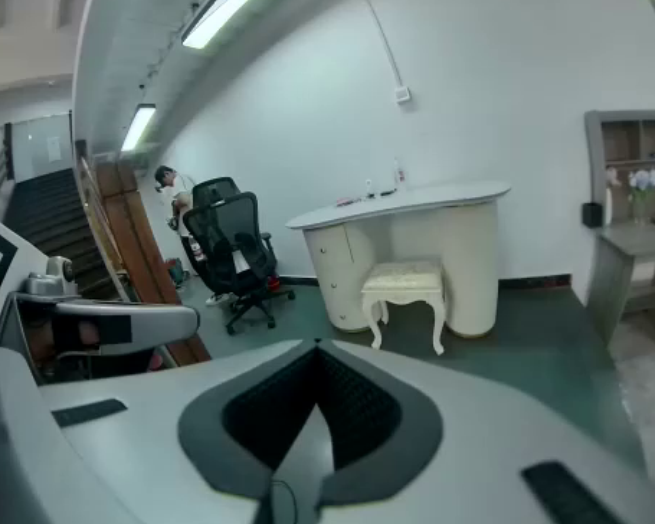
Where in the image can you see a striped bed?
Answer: I can't find the striped bed in this picture.
